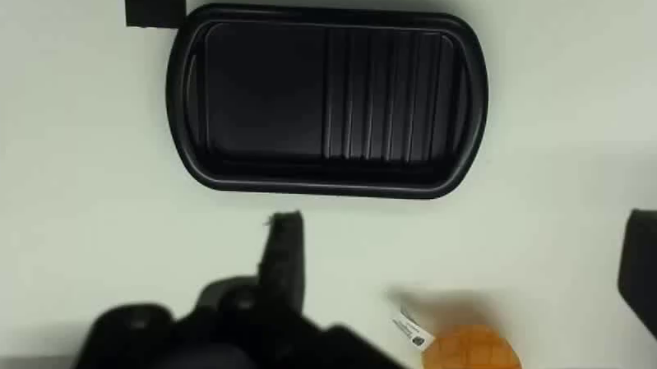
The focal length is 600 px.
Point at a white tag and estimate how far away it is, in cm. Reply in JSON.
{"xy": [419, 338], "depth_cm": 54.5}
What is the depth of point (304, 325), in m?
0.10
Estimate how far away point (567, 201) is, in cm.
53.5
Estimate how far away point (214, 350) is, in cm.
11.2
